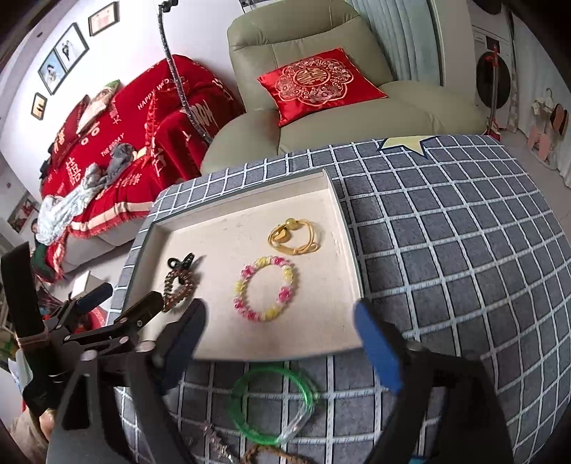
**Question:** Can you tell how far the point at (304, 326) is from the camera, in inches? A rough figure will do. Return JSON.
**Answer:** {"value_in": 7}

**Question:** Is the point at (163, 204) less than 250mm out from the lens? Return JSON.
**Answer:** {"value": false}

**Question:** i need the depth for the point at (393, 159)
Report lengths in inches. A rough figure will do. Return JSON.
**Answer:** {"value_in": 11}

